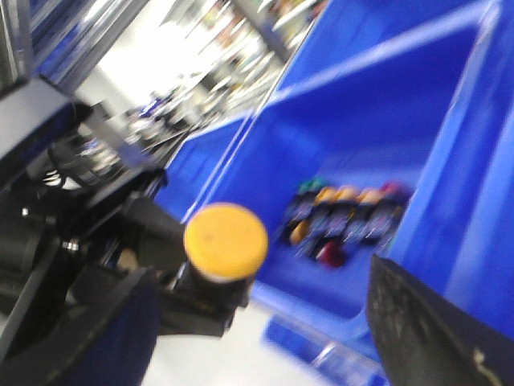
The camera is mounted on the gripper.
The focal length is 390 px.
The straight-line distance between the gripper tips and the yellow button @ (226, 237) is 2 in.
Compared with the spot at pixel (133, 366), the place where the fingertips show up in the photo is higher.
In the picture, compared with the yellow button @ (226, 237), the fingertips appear lower.
